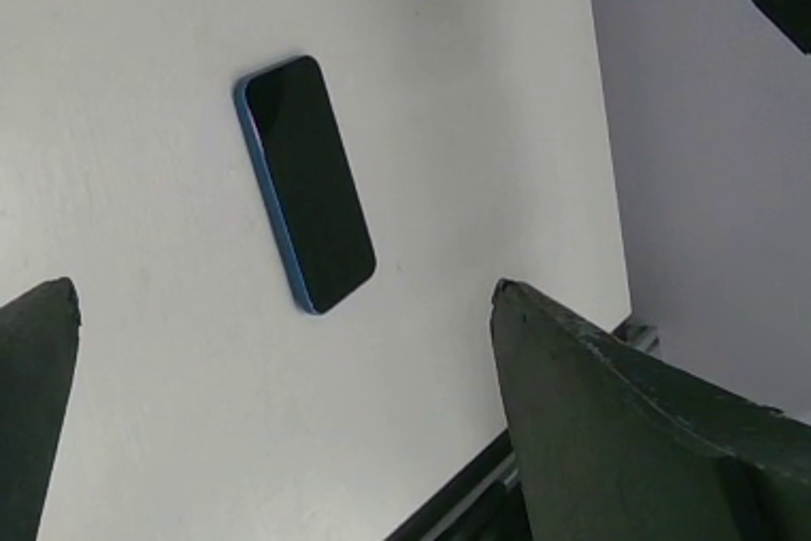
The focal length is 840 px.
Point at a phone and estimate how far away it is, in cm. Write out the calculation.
Pixel: (284, 109)
Edge pixels: (272, 69), (342, 300)
Apparent size = √((342 - 272)² + (300 - 69)²) = 241 px
True size ≈ 14.5 cm
Depth = focal length × true size / apparent size = 840 × 14.5 / 241 = 50.5 cm
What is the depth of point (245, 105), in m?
0.460
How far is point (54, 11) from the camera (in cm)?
38.2
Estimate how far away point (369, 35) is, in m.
0.552
